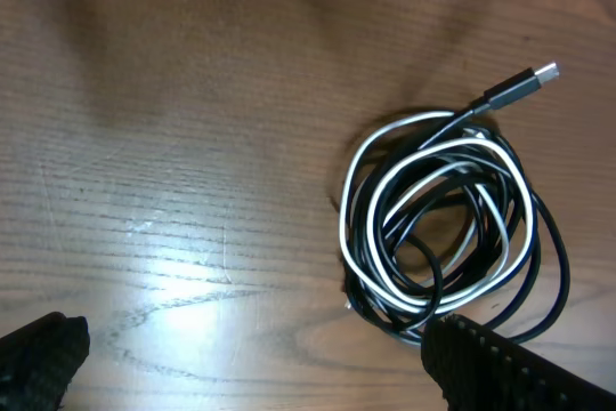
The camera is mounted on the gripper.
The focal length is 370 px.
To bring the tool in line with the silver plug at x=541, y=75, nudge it right.
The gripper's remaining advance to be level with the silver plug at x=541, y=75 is 0.09 m.
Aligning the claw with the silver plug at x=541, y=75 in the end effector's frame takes 0.12 m to the right and 0.05 m up.
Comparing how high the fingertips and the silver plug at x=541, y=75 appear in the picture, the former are lower.
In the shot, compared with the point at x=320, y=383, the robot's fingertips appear higher.
